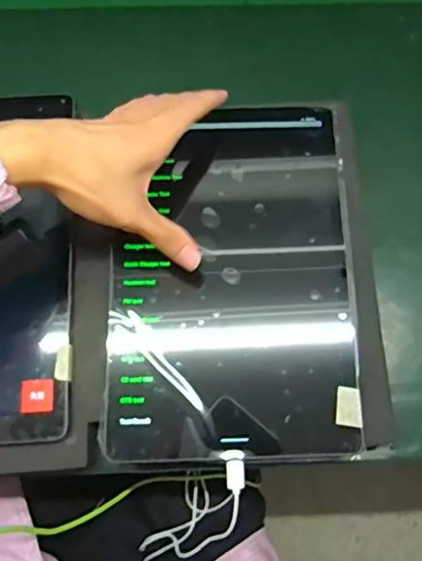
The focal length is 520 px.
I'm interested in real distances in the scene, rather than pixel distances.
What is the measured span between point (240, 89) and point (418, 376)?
0.280 meters

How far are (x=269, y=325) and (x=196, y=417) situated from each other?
78 mm

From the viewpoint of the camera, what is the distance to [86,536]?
1.645 ft

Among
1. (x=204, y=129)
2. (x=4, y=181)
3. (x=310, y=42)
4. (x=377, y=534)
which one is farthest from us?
(x=377, y=534)

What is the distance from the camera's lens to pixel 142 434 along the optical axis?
339 millimetres

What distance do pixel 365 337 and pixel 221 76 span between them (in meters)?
0.257

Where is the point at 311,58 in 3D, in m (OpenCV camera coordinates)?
(0.086, -0.190, 0.438)

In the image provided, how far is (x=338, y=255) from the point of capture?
363mm

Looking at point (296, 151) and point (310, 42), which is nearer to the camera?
point (296, 151)

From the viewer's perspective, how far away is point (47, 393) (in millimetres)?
348

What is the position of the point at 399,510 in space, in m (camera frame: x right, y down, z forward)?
(0.363, 0.442, 0.995)

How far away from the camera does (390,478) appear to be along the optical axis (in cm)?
99.8

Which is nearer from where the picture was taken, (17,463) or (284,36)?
(17,463)

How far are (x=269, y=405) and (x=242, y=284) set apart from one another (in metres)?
0.084

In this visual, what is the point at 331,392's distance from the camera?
0.341 meters

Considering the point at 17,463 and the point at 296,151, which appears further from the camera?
the point at 296,151

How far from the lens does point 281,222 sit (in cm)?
37.6

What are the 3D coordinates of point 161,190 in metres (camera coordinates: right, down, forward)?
(-0.035, -0.066, 0.381)

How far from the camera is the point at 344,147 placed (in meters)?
0.395

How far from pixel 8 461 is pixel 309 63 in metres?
0.383

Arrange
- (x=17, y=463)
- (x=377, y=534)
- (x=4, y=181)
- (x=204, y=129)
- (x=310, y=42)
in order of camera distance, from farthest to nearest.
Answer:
(x=377, y=534) > (x=310, y=42) > (x=204, y=129) > (x=17, y=463) > (x=4, y=181)

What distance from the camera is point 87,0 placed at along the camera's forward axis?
0.476m

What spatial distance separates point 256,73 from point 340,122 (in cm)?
9.7
